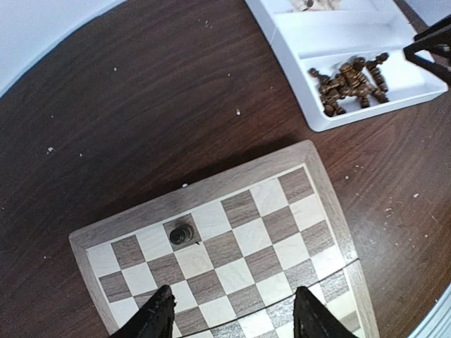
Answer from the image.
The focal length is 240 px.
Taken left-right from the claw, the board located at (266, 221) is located 3 centimeters to the right.
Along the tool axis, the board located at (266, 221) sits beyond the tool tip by 13 centimeters.
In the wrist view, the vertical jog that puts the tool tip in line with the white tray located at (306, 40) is 14 centimeters up.
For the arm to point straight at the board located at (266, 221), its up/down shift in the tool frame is 5 centimeters down.
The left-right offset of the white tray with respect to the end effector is 10 centimeters to the right.
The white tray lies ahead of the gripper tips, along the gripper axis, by 28 centimeters.
